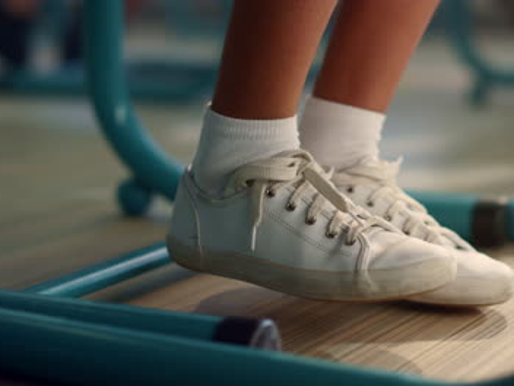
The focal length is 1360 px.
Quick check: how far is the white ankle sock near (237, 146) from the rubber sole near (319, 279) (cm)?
Roughly 11.7 centimetres.
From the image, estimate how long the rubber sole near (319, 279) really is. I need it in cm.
Roughly 20.7 centimetres.
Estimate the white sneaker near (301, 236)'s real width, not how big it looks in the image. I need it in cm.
Roughly 9.7 centimetres.
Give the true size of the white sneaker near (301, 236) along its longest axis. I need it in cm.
Roughly 21.5 centimetres.
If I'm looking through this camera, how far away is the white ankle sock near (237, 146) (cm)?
Roughly 102.2 centimetres.
